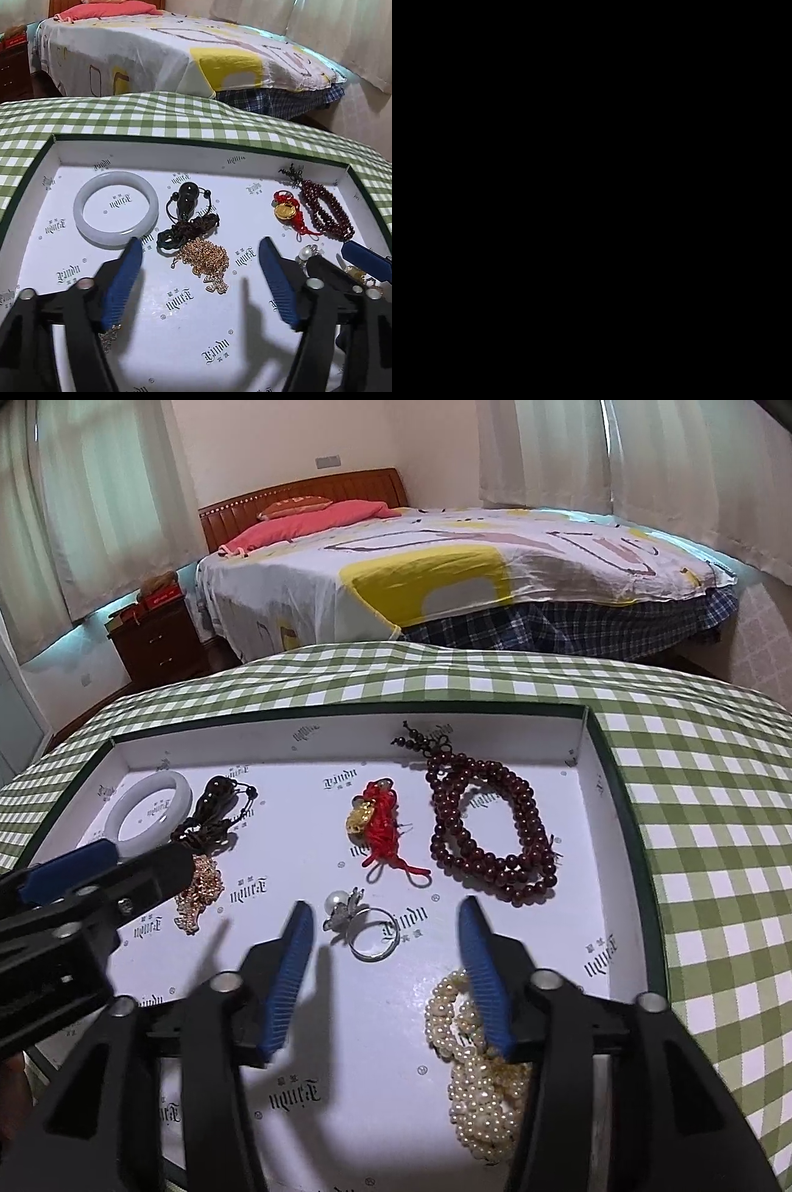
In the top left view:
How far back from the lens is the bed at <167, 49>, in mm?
333 millimetres
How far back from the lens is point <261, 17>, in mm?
1186 millimetres
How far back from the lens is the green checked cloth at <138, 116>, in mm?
254 millimetres
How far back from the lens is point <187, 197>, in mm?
169 millimetres
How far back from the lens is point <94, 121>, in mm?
236 millimetres
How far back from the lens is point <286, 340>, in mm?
115 millimetres
